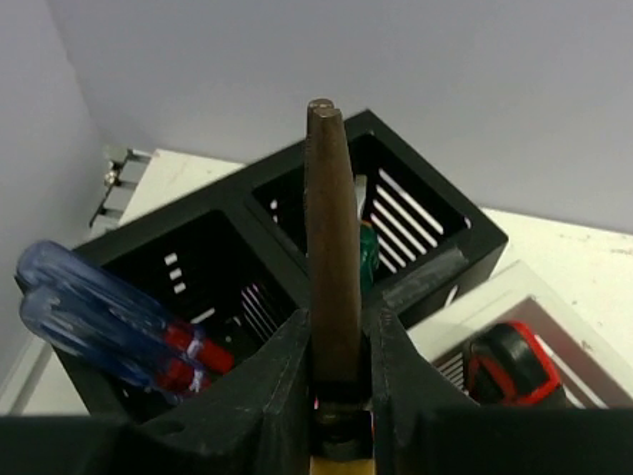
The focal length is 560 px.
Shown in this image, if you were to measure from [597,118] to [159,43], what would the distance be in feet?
0.98

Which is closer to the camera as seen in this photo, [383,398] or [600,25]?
[383,398]

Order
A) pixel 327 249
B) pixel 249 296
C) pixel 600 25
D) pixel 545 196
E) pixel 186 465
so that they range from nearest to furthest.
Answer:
pixel 186 465, pixel 327 249, pixel 249 296, pixel 600 25, pixel 545 196

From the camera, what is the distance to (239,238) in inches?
9.95

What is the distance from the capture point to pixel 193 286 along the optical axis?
290 mm

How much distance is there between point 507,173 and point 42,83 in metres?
0.33

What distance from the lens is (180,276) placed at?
277 millimetres

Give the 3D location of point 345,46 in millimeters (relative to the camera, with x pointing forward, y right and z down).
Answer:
(362, 19, -122)

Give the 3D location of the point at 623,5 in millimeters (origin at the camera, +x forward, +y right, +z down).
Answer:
(303, 172, -131)

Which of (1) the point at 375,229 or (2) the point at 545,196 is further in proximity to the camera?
(2) the point at 545,196

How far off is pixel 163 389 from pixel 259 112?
0.800 ft

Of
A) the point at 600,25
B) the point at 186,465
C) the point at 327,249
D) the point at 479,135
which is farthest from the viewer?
the point at 479,135

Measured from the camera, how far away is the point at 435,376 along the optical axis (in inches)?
3.74

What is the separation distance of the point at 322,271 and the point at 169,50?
0.33 metres

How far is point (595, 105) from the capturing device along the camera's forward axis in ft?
1.16

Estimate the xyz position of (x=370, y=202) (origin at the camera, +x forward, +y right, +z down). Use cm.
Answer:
(32.3, 3.2, -2.0)

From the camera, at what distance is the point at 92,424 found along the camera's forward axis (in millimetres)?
36

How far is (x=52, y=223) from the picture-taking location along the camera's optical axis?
0.42m

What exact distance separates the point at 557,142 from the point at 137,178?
321 millimetres

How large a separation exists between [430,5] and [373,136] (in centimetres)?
9.8

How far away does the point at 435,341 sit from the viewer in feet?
0.73

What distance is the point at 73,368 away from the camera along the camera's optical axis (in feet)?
0.69

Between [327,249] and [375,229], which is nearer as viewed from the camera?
[327,249]
